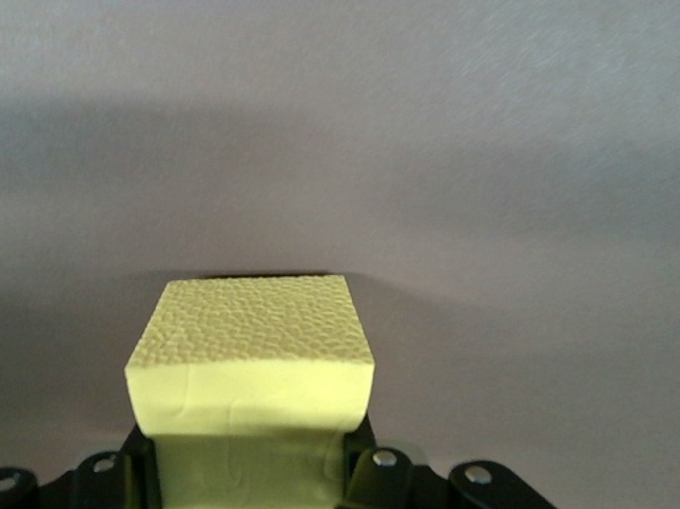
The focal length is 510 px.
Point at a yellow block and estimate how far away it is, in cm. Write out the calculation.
Location: (249, 373)
Edge pixels: (134, 407), (365, 407)
Size in the image = 365 - 134 = 231 px
Actual size ≈ 5.6 cm
Distance from the camera = focal length × actual size / size in the image = 510 × 5.6 / 231 = 12.4 cm
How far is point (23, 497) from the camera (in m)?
0.102
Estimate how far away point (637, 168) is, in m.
0.173
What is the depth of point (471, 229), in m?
0.181
